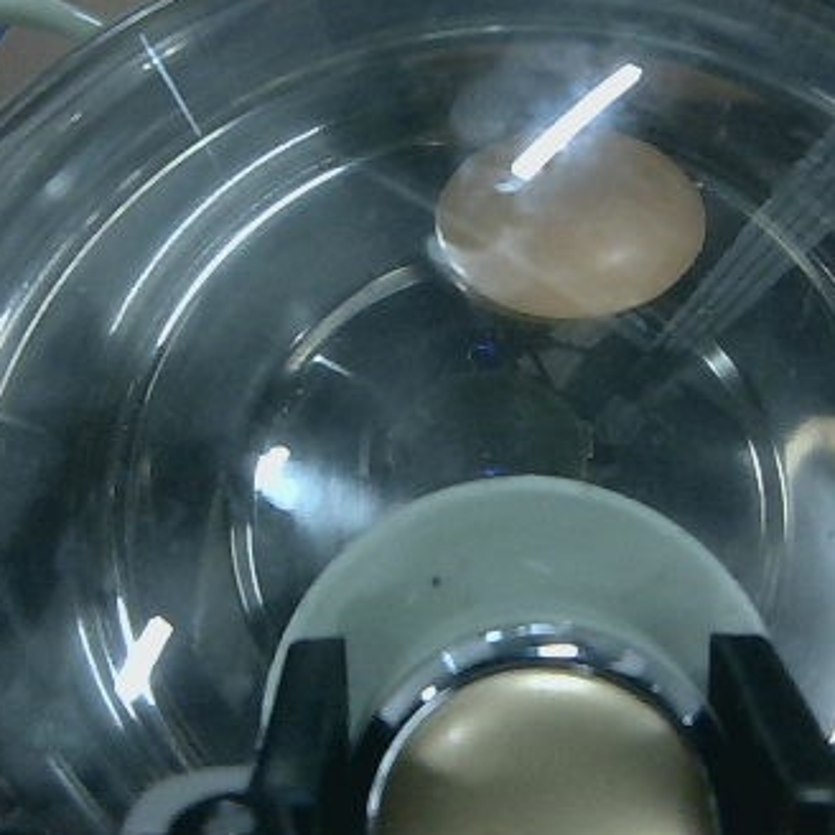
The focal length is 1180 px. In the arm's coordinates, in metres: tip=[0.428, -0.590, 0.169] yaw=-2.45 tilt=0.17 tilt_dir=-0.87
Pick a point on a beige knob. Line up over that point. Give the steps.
Beige knob: at (535, 787)
Where the gripper would land: (525, 703)
Offset right in the picture ≈ 0.000 m
Offset up in the picture ≈ -0.001 m
Picture right, in the arm's axes = (cos(yaw), sin(yaw)) = (cos(-2.45), sin(-2.45)) = (-0.770, -0.638)
Picture up, in the arm's axes = (-sin(yaw), cos(yaw)) = (0.638, -0.770)
Move = offset right × picture right + offset up × picture up = 0.000 × (-0.770, -0.638) + (-0.001) × (0.638, -0.770) = (-0.001, 0.001) m
Target = tip + move = (0.428, -0.590) + (-0.001, 0.001) = (0.427, -0.589) m
Length of the move = √((-0.001)² + 0.001²) = 0.001 m
Lined up before moving (within 0.02 m)? 0.001 < 0.02, so yes
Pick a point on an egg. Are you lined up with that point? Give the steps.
Egg: at (566, 222)
Where the gripper would land: (525, 703)
Offset right in the picture ≈ 0.018 m
Offset up in the picture ≈ 0.075 m
Picture right, in the arm's axes = (cos(yaw), sin(yaw)) = (cos(-2.45), sin(-2.45)) = (-0.770, -0.638)
Picture up, in the arm's axes = (-sin(yaw), cos(yaw)) = (0.638, -0.770)
Move = offset right × picture right + offset up × picture up = 0.018 × (-0.770, -0.638) + 0.075 × (0.638, -0.770) = (0.034, -0.069) m
Target = tip + move = (0.428, -0.590) + (0.034, -0.069) = (0.462, -0.659) m
Length of the move = √(0.034² + (-0.069)²) = 0.077 m
Lined up (within 0.02 m)? 0.077 ≥ 0.02, so no
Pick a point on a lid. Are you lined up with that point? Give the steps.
Lid: at (77, 434)
Where the gripper would land: (525, 703)
Offset right in the picture ≈ -0.083 m
Offset up in the picture ≈ 0.033 m
Picture right, in the arm's axes = (cos(yaw), sin(yaw)) = (cos(-2.45), sin(-2.45)) = (-0.770, -0.638)
Picture up, in the arm's axes = (-sin(yaw), cos(yaw)) = (0.638, -0.770)
Move = offset right × picture right + offset up × picture up = -0.083 × (-0.770, -0.638) + 0.033 × (0.638, -0.770) = (0.085, 0.028) m
Target = tip + move = (0.428, -0.590) + (0.085, 0.028) = (0.513, -0.562) m
Length of the move = √(0.085² + 0.028²) = 0.089 m
Lined up (within 0.02 m)? 0.089 ≥ 0.02, so no
